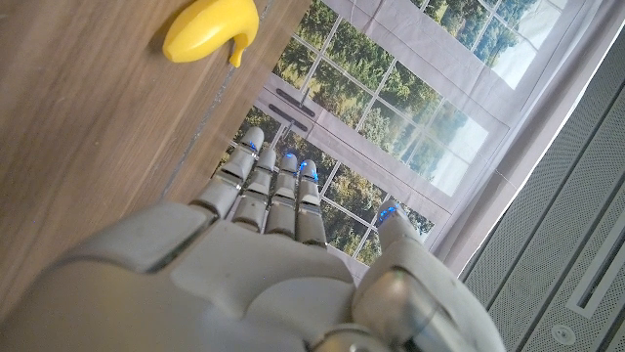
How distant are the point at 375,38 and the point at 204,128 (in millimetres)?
549

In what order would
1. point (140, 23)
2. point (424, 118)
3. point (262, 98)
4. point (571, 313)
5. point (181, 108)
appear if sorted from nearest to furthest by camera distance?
point (140, 23) → point (181, 108) → point (262, 98) → point (424, 118) → point (571, 313)

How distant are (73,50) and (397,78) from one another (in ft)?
2.32

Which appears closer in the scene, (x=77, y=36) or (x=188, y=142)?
(x=77, y=36)

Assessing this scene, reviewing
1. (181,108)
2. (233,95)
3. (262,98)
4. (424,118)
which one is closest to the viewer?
(181,108)

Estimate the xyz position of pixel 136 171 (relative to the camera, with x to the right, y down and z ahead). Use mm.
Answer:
(-215, -14, 262)

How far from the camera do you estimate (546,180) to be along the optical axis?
49.81 inches

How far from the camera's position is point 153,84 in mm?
210

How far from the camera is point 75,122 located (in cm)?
15.7

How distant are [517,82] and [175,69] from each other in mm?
966

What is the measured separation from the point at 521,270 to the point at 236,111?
5.217 ft

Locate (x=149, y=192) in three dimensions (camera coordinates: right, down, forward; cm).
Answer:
(-24.6, 1.1, 32.4)

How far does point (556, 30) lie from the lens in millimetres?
709

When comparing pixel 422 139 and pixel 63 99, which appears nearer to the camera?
pixel 63 99

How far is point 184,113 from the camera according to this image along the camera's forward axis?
0.29m

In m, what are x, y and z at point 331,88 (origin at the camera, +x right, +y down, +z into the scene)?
(0.046, -0.262, 0.651)

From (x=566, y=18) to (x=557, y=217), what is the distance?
0.94 m

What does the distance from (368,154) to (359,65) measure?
0.808ft

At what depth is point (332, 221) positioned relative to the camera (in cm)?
71.4

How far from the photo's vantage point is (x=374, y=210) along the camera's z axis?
0.73 meters

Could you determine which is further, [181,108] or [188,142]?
[188,142]

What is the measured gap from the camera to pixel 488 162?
0.75m

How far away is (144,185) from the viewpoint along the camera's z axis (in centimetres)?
29.8
